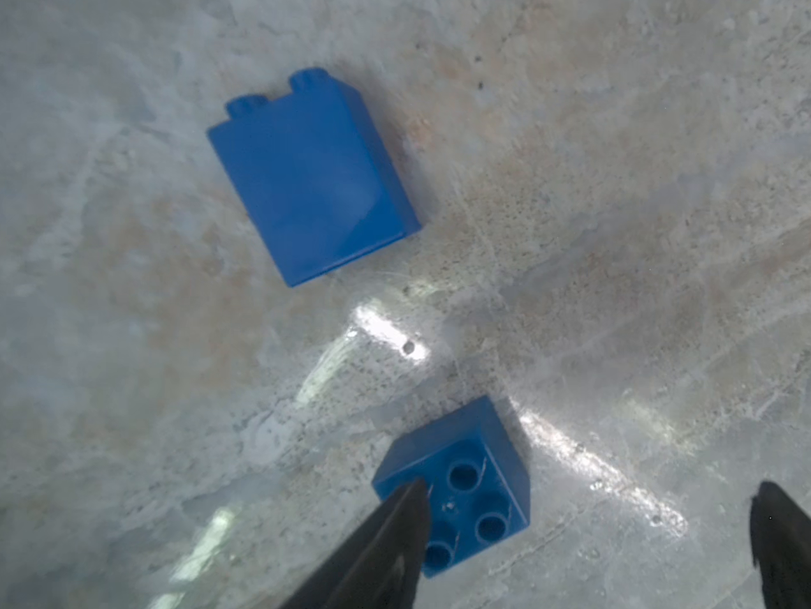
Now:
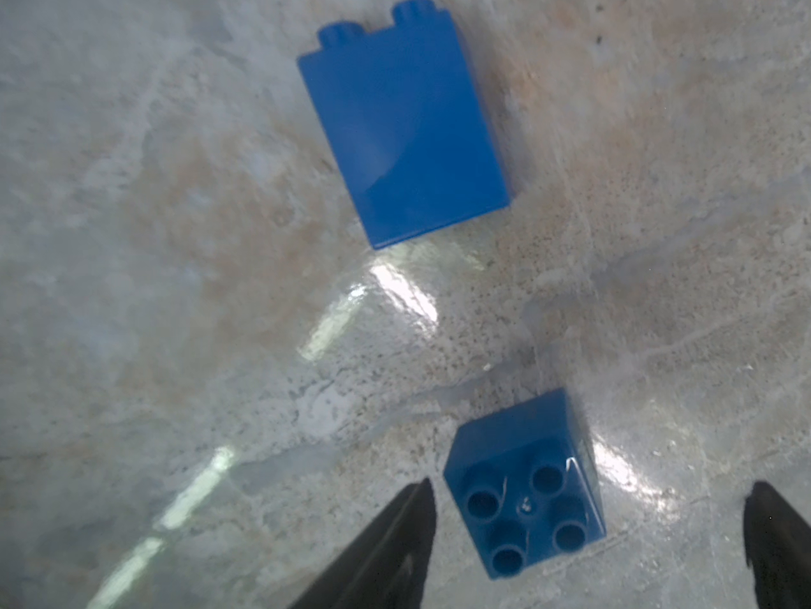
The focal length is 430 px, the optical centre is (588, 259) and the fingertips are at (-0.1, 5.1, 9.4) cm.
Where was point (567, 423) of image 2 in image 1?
[489, 427]
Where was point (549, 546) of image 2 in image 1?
[475, 540]
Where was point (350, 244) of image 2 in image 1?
[276, 285]
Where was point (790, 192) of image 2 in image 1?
[670, 198]
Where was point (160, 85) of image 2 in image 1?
[94, 163]
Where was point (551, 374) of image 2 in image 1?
[473, 384]
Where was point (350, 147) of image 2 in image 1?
[260, 202]
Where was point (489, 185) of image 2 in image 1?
[386, 223]
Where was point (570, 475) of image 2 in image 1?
[488, 472]
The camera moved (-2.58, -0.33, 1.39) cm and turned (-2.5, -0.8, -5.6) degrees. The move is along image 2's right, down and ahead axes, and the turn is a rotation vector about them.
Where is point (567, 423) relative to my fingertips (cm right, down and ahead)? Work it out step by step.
Same point in image 1: (489, 427)
Lens distortion: small
Corrected for the turn = (489, 427) rotated by (2.5, 0.8, 5.6) degrees = (482, 395)
Disparity in x = 482 - 567 = -85 px
Pixels from centre = 482 - 588 = -106 px
Depth = (focal length · move right - pixels from centre · move ahead) / disparity = (430 · (-2.58) - (-106) · 1.39) / (-85) = (-1109.4 - (-147.34)) / (-85) = -962.06 / (-85) = 11.3 cm
Right of the camera ≈ -0.5 cm
Down from the camera ≈ 4.0 cm
From the fingertips = (right, down, depth) - fingertips = (-0.5, 4.0, 11.3) - (-0.1, 5.1, 9.4) = (-0.4, -1.1, 1.9) cm
Between the fingers? no
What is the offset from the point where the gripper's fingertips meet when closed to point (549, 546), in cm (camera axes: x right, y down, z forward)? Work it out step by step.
Same point in image 1: (475, 540)
Lens distortion: small
Corrected for the turn = (475, 540) rotated by (2.5, 0.8, 5.6) degrees = (459, 501)
Disparity in x = 459 - 549 = -90 px
Pixels from centre = 459 - 588 = -129 px
Depth = (focal length · move right - pixels from centre · move ahead) / disparity = (430 · (-2.58) - (-129) · 1.39) / (-90) = (-1109.4 - (-179.31)) / (-90) = -930.09 / (-90) = 10.3 cm
Right of the camera ≈ -0.9 cm
Down from the camera ≈ 6.4 cm
From the fingertips = (right, down, depth) - fingertips = (-0.9, 6.4, 10.3) - (-0.1, 5.1, 9.4) = (-0.8, 1.3, 0.9) cm
Between the fingers? maybe
